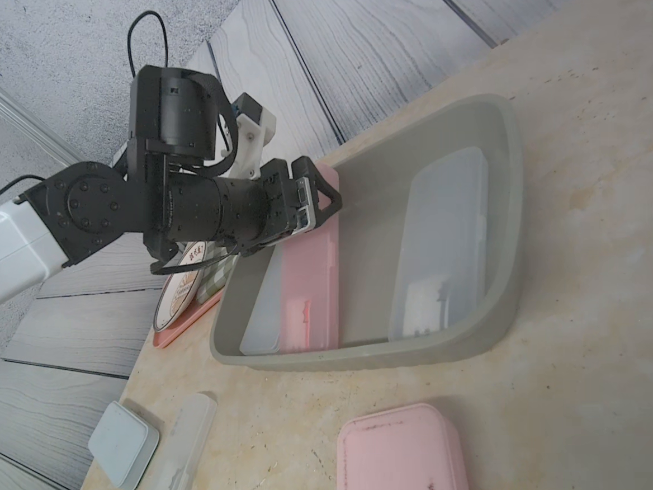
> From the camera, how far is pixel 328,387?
About 36.9 centimetres.
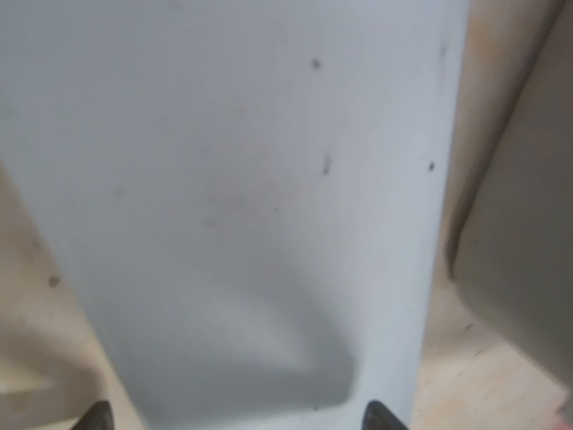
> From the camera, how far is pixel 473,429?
About 29.9 centimetres.
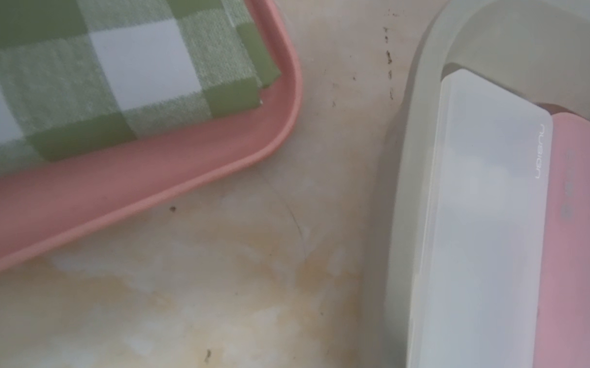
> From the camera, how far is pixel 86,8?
About 12.2 centimetres.
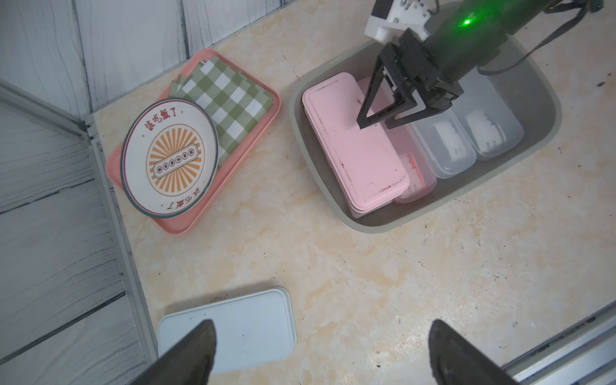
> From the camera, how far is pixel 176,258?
About 37.0 centimetres.
